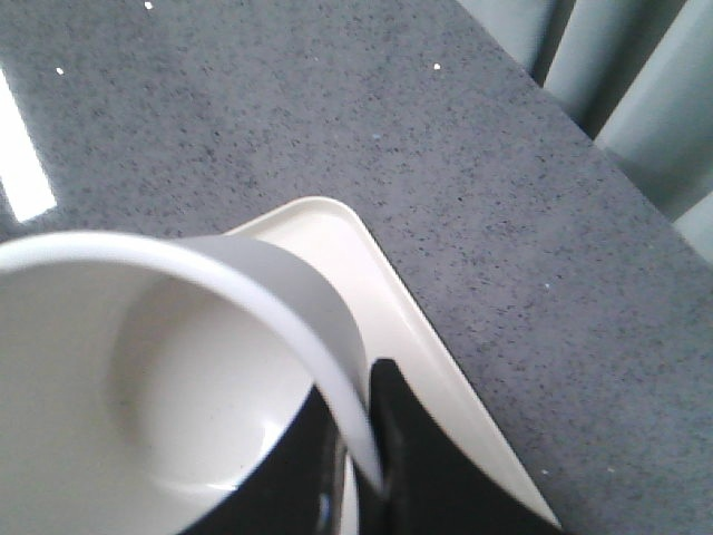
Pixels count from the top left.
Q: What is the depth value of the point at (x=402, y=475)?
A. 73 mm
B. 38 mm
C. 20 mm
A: A. 73 mm
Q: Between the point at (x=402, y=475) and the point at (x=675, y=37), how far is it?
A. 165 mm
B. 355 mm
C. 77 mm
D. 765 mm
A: B. 355 mm
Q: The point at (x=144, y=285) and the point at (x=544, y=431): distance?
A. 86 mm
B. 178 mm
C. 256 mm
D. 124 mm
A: C. 256 mm
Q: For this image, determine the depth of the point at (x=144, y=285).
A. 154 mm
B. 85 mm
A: A. 154 mm
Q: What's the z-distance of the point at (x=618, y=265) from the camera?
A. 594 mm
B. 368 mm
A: B. 368 mm
